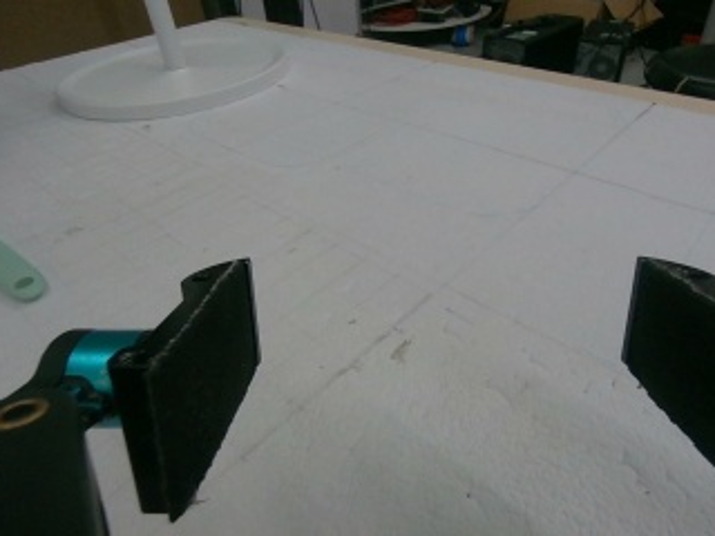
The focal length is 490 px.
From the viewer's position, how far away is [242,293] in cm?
10.2

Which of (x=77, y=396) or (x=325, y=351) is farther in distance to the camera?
(x=325, y=351)

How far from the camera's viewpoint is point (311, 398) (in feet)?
0.552

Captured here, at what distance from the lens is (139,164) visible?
0.338 m

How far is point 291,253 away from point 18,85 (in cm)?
45.7

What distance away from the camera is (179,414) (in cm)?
7.5

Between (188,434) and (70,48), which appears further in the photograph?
(70,48)

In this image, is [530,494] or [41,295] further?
[41,295]

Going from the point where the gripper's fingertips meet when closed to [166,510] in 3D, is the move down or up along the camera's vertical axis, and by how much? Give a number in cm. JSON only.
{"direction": "down", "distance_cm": 2.9}

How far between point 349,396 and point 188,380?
9.6 centimetres

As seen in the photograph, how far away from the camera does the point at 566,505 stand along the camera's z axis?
0.129 metres

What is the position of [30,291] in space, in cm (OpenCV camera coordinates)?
(-15.0, 1.1, 23.2)

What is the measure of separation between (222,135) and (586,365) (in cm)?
29.9

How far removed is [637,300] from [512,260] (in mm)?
122

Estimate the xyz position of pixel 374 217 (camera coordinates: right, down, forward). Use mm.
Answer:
(9, -26, 254)

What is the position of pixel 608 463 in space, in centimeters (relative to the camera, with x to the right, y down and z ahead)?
(7.4, 5.7, 13.7)

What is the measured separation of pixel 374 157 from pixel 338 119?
0.246 feet

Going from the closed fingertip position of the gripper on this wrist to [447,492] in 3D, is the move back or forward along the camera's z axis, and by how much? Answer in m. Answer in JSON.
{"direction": "forward", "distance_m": 0.025}

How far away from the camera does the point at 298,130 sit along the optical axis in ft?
1.168

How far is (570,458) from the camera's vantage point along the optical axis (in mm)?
139

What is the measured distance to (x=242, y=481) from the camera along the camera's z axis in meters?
0.148

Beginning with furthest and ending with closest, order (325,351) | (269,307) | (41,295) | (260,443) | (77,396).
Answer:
(41,295) → (269,307) → (325,351) → (260,443) → (77,396)

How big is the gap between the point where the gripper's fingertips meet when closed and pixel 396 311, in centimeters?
8.7

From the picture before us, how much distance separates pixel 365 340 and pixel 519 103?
257mm

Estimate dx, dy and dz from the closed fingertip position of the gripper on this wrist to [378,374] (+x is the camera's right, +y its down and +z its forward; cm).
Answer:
(-0.9, 3.1, 6.2)

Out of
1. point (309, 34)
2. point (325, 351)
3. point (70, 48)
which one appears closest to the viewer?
point (325, 351)

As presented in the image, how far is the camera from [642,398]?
0.498 feet
